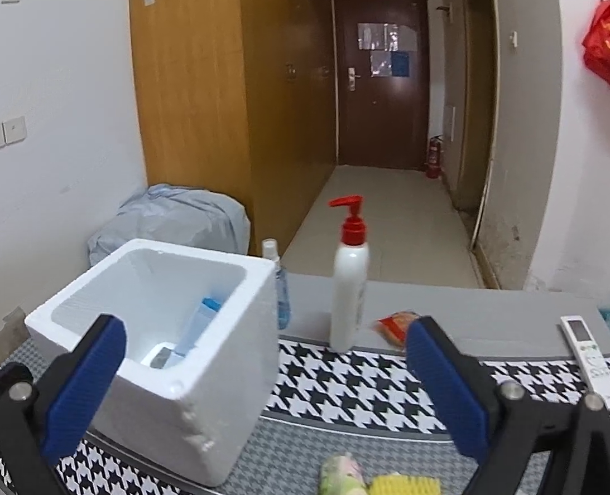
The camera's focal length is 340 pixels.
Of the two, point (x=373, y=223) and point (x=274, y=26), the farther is point (x=373, y=223).
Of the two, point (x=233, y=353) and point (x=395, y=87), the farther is point (x=395, y=87).
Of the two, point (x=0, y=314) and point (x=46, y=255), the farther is point (x=46, y=255).
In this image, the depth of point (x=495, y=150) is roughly 5.8 feet.
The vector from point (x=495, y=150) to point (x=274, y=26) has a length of 4.7 feet.
